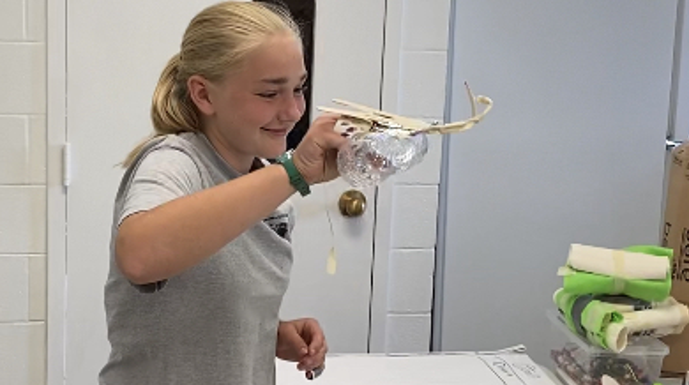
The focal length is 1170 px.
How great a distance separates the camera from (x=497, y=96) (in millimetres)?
3742

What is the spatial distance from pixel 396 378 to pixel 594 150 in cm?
149

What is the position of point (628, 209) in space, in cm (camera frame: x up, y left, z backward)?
(-6, -93, -386)

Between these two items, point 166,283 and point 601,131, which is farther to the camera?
point 601,131

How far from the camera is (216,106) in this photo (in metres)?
1.74

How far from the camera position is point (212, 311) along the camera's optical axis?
166 cm

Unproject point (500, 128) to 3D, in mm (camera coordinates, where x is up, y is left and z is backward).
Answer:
(206, -499, -3747)

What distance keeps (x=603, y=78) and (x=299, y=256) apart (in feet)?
3.76

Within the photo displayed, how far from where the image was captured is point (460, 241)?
12.4 feet

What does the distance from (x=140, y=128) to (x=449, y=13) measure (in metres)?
1.00

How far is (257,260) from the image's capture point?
173 centimetres

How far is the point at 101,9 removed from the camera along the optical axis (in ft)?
10.8

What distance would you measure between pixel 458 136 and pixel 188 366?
2188 mm

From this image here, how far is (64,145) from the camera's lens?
3338 millimetres

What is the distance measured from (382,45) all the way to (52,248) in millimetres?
1140

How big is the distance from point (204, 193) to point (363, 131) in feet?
0.86

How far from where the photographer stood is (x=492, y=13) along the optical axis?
3.67 metres

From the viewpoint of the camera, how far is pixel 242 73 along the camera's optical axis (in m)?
1.71

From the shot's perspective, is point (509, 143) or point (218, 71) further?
point (509, 143)

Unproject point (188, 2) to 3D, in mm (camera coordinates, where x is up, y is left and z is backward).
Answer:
(546, 450, -3357)

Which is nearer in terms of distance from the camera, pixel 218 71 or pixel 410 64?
pixel 218 71
